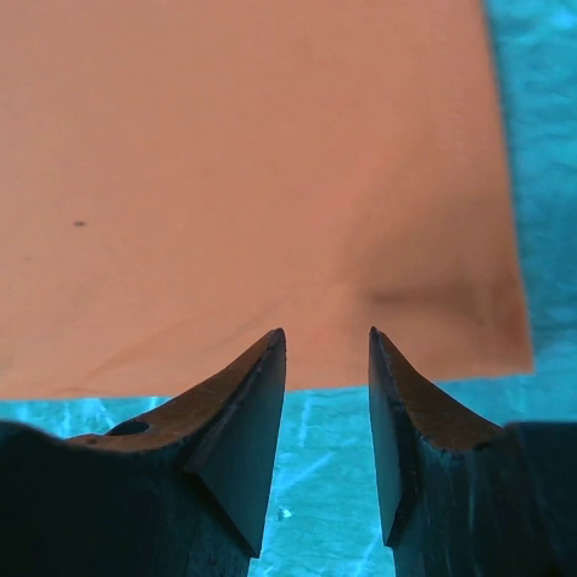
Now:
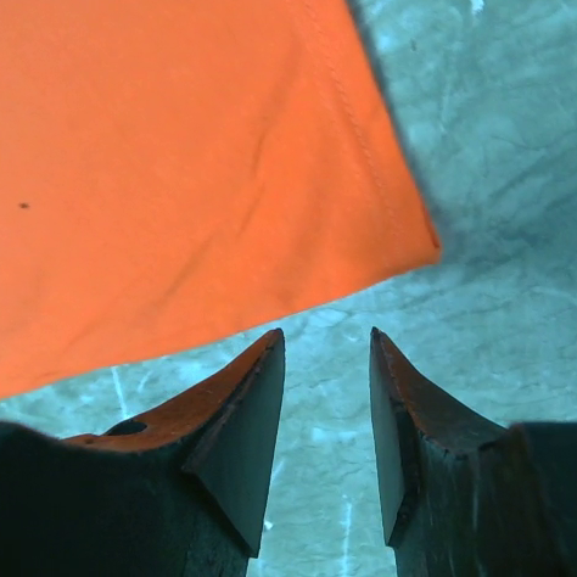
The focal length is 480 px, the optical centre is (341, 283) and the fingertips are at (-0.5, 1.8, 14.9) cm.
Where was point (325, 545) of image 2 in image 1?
[346, 546]
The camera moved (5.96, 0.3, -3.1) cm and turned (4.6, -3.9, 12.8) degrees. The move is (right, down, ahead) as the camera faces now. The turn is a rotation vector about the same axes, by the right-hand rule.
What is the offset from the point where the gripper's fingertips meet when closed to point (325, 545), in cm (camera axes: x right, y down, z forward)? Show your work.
Match in image 1: (346, 546)
Lens distortion: small
With the camera's turn undone = (346, 546) rotated by (-4.6, 3.9, -12.8) degrees = (446, 588)
Disparity in x = 446 − 325 = 121 px
Pixels from centre = 446 − 341 = 105 px
Depth = (focal length × move right − pixels from centre × move ahead) ÷ disparity = (480 × 5.96 − 105 × (-3.1)) ÷ 121 = (2860.8 − (-325.5)) ÷ 121 = 3186.3 ÷ 121 = 26.3 cm
Right of the camera ≈ -0.9 cm
Down from the camera ≈ 14.5 cm
From the fingertips = (right, down, depth) − fingertips = (-0.9, 14.5, 26.3) − (-0.5, 1.8, 14.9) = (-0.4, 12.7, 11.4) cm
Between the fingers? no
